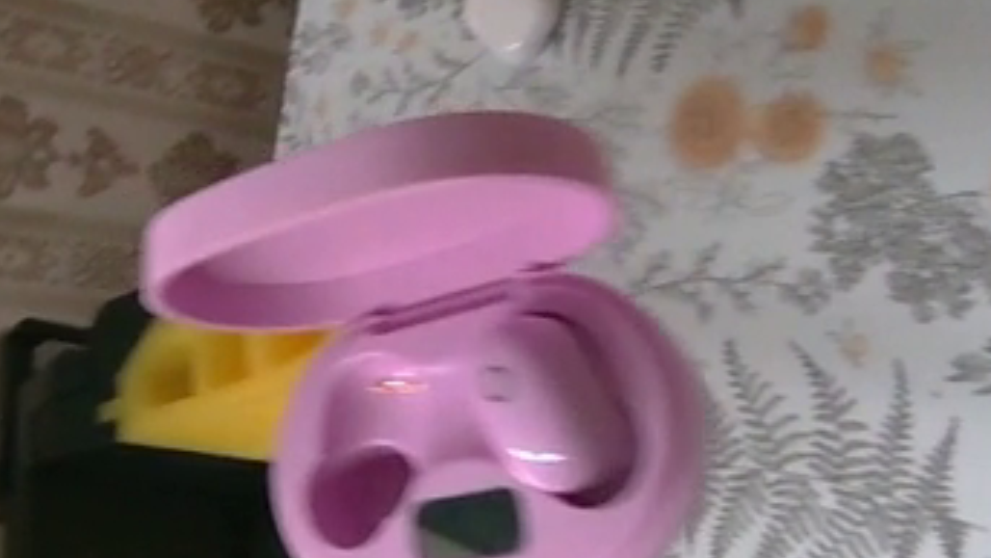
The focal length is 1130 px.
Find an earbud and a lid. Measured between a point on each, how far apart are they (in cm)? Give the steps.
Earbud: at (559, 429), depth ≈ 12.8 cm
Lid: at (244, 241), depth ≈ 12.2 cm
Gap in the image plane ≈ 4.1 cm
Depth gap = 12.8 − 12.2 = 0.6 cm
Total distance = √(gap in the image plane² + depth gap²) = √(4.1² + 0.6²) = 4.1 cm
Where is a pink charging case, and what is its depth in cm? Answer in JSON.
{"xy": [423, 229], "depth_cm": 14.1}
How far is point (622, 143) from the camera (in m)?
0.517
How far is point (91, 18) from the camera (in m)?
0.759
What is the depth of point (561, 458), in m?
0.128
